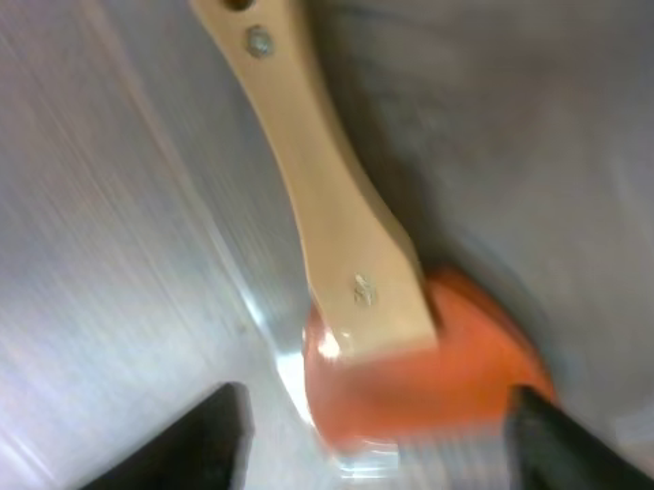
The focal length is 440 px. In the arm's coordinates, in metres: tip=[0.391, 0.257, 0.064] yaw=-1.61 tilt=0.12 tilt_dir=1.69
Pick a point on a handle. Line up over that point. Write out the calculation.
Handle: pixel (359, 252)
Spot straight below the gripper: (391, 290)
Offset right in the picture ≈ -0.009 m
Offset up in the picture ≈ 0.012 m
Picture right, in the arm's axes = (cos(yaw), sin(yaw)) = (cos(-1.61), sin(-1.61)) = (-0.039, -0.999)
Picture up, in the arm's axes = (-sin(yaw), cos(yaw)) = (0.999, -0.039)
Move = offset right * picture right + offset up * picture up = -0.009 * (-0.039, -0.999) + 0.012 * (0.999, -0.039) = (0.012, 0.009) m
Goal = tip + move = (0.391, 0.257) + (0.012, 0.009) = (0.403, 0.266) m
Length of the move = sqrt(0.012^2 + 0.009^2) = 0.015 m
Already lined up (within 0.02 m)? 0.015 < 0.02, so yes
